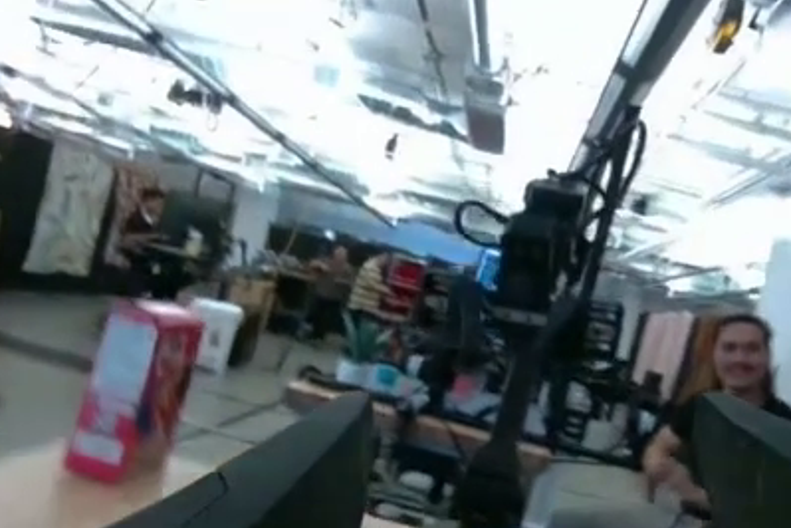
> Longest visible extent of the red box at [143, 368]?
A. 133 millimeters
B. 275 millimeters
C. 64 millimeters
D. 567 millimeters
A. 133 millimeters
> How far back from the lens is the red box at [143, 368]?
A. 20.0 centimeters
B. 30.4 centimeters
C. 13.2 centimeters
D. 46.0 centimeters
D. 46.0 centimeters
